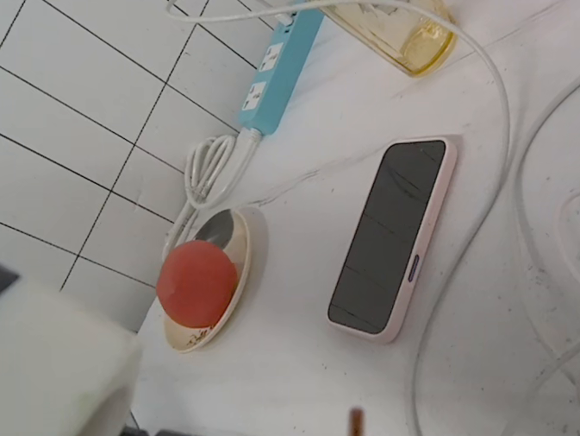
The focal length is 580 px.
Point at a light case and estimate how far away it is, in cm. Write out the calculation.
Pixel: (394, 238)
Edges: (358, 336), (425, 139)
Span in the image = √((425 - 358)² + (336 - 139)²) = 208 px
Physical span ≈ 15.1 cm
Distance = focal length · physical span / span in the image = 580 · 15.1 / 208 = 42.1 cm
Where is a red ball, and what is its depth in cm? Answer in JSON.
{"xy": [212, 287], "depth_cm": 56.3}
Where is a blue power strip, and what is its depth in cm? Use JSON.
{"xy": [283, 72], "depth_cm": 68.0}
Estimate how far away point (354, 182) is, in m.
0.523
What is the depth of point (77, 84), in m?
0.682
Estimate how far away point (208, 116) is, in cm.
78.1
